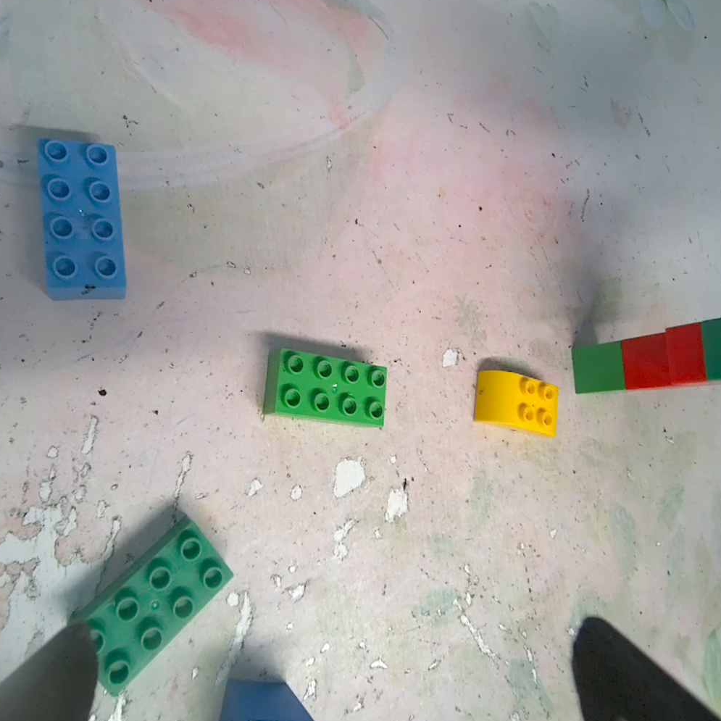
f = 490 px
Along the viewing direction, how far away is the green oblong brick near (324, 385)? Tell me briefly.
Roughly 254mm.
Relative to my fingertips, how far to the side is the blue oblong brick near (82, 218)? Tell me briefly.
That's 111mm left.
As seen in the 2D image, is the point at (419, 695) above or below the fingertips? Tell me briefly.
The point at (419, 695) appears below the fingertips in the 2D image.
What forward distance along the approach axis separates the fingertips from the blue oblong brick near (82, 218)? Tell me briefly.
Roughly 155mm ahead of the tips.
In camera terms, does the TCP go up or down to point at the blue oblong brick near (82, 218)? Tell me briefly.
Up, as the camera sees it.
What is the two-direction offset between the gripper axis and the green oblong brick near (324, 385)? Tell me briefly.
Shift 5mm left and 42mm down.
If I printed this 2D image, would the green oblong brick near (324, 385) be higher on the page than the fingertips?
Yes.
